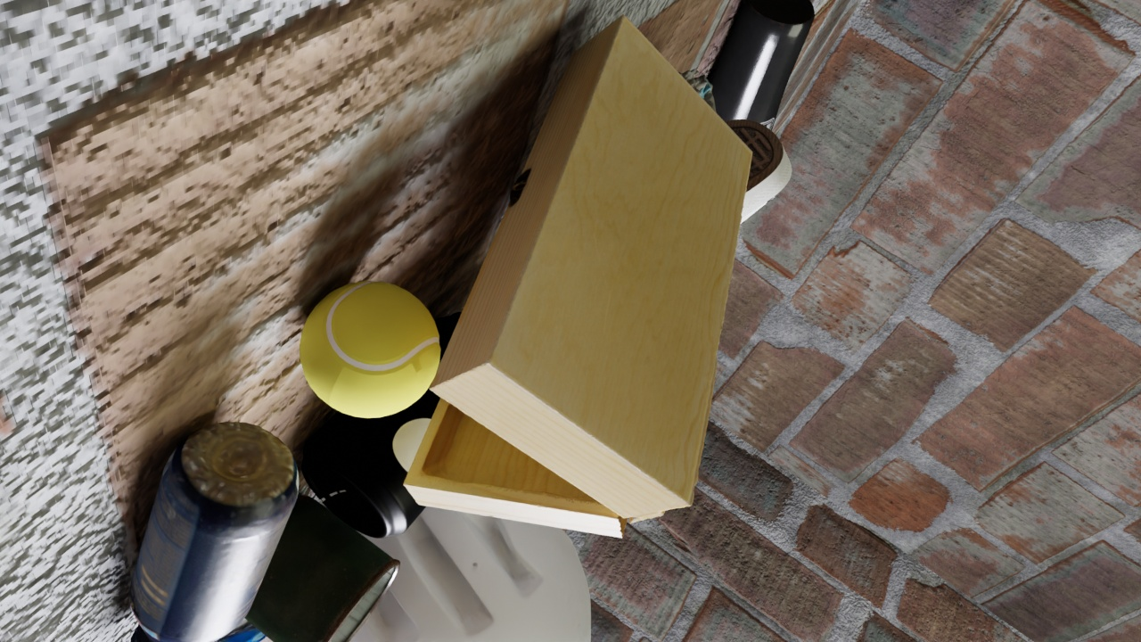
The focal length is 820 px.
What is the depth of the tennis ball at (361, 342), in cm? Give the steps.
Edges: (299, 350), (441, 350)
Real span ≈ 6.8 cm
Span in the image = 441 - 299 = 142 px
Depth = focal length · real span / span in the image = 820 · 6.8 / 142 = 39.3 cm
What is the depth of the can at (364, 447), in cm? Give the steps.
Edges: (438, 317), (395, 534)
Real span ≈ 14.2 cm
Span in the image = √((438 - 395)² + (534 - 317)²) = 221 px
Depth = focal length · real span / span in the image = 820 · 14.2 / 221 = 52.7 cm
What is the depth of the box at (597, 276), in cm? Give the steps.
Edges: (627, 19), (488, 514)
Real span ≈ 28.9 cm
Span in the image = √((627 - 488)² + (514 - 19)²) = 514 px
Depth = focal length · real span / span in the image = 820 · 28.9 / 514 = 46.1 cm
